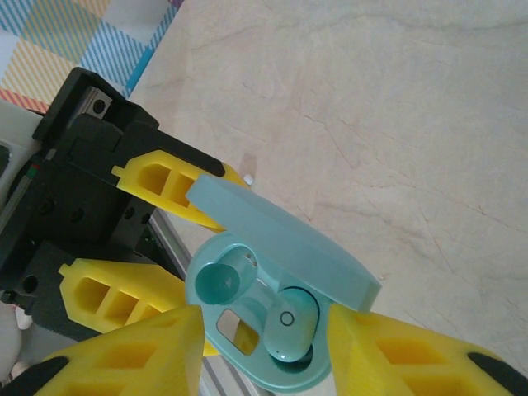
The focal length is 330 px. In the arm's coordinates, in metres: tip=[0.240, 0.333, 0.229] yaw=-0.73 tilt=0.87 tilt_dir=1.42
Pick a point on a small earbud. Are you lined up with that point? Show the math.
Small earbud: pixel (292, 319)
Spot straight below the gripper: (271, 320)
Error right in the picture ≈ 0.006 m
Error up in the picture ≈ 0.000 m
Picture right, in the arm's axes = (cos(yaw), sin(yaw)) = (cos(-0.73), sin(-0.73)) = (0.745, -0.667)
Picture up, in the arm's axes = (-sin(yaw), cos(yaw)) = (0.667, 0.745)
Move = error right × picture right + error up × picture up = 0.006 × (0.745, -0.667) + 0.000 × (0.667, 0.745) = (0.004, -0.004) m
Goal = tip + move = (0.240, 0.333) + (0.004, -0.004) = (0.244, 0.329) m
Distance to move = √(0.004² + (-0.004)²) = 0.006 m
Lined up (within 0.02 m)? 0.006 < 0.02, so yes
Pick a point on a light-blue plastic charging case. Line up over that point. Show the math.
Light-blue plastic charging case: pixel (268, 253)
Spot straight below the gripper: (271, 320)
Error right in the picture ≈ 0.015 m
Error up in the picture ≈ 0.018 m
Picture right, in the arm's axes = (cos(yaw), sin(yaw)) = (cos(-0.73), sin(-0.73)) = (0.745, -0.667)
Picture up, in the arm's axes = (-sin(yaw), cos(yaw)) = (0.667, 0.745)
Move = error right × picture right + error up × picture up = 0.015 × (0.745, -0.667) + 0.018 × (0.667, 0.745) = (0.023, 0.003) m
Goal = tip + move = (0.240, 0.333) + (0.023, 0.003) = (0.263, 0.336) m
Distance to move = √(0.023² + 0.003²) = 0.023 m
Lined up already (within 0.02 m)? 0.023 ≥ 0.02, so no
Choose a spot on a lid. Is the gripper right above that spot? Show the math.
Lid: pixel (303, 252)
Spot straight below the gripper: (271, 320)
Error right in the picture ≈ 0.022 m
Error up in the picture ≈ 0.018 m
Picture right, in the arm's axes = (cos(yaw), sin(yaw)) = (cos(-0.73), sin(-0.73)) = (0.745, -0.667)
Picture up, in the arm's axes = (-sin(yaw), cos(yaw)) = (0.667, 0.745)
Move = error right × picture right + error up × picture up = 0.022 × (0.745, -0.667) + 0.018 × (0.667, 0.745) = (0.028, -0.001) m
Goal = tip + move = (0.240, 0.333) + (0.028, -0.001) = (0.268, 0.332) m
Distance to move = √(0.028² + (-0.001)²) = 0.028 m
Lined up (within 0.02 m)? 0.028 ≥ 0.02, so no
